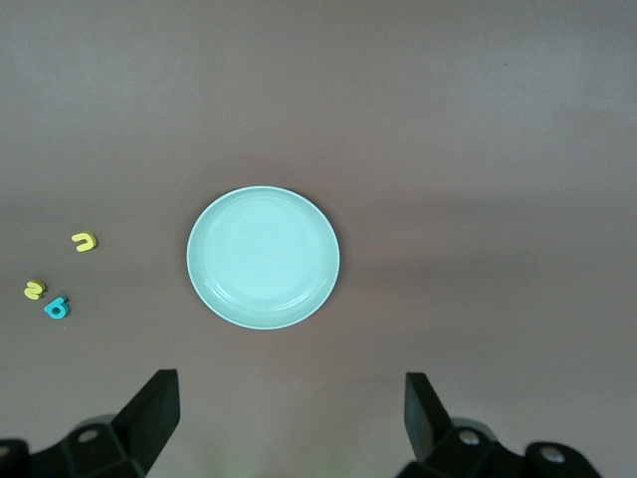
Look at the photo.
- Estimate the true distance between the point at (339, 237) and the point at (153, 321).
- Measured in 3D, the distance from the point at (339, 237) to the point at (153, 321) is 28.9 centimeters.
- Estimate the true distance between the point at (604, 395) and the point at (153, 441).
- Measured in 3D, the distance from the point at (604, 395) to the point at (153, 441) is 74.6 centimeters.
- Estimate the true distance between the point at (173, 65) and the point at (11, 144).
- Measured in 3D, the distance from the point at (173, 65) to the point at (11, 144) is 22.3 centimeters.
